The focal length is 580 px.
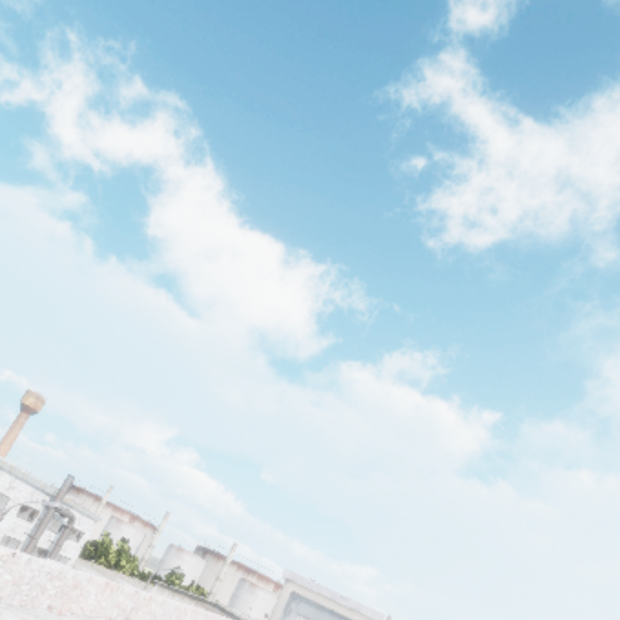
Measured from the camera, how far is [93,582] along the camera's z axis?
11022 mm

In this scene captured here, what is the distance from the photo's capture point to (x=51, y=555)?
142 ft

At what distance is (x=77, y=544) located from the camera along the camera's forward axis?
48734 mm

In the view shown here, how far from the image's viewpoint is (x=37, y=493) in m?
40.9

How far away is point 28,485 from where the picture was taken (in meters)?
39.6

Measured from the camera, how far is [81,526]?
159ft

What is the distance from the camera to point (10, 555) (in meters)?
8.08
